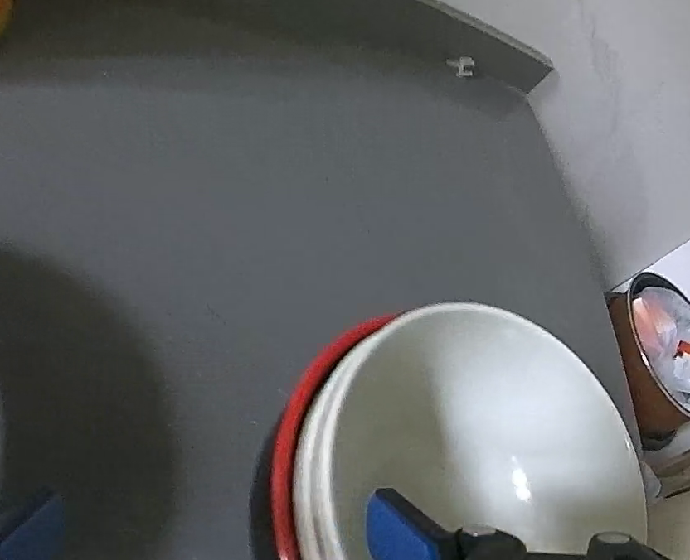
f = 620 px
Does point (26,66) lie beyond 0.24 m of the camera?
Yes
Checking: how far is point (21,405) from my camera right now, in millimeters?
It's roughly 242 mm from the lens.
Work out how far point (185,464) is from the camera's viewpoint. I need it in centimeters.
It's about 26.9 cm away.
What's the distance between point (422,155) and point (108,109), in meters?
My estimate is 0.245 m.
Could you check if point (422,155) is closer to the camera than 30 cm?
No
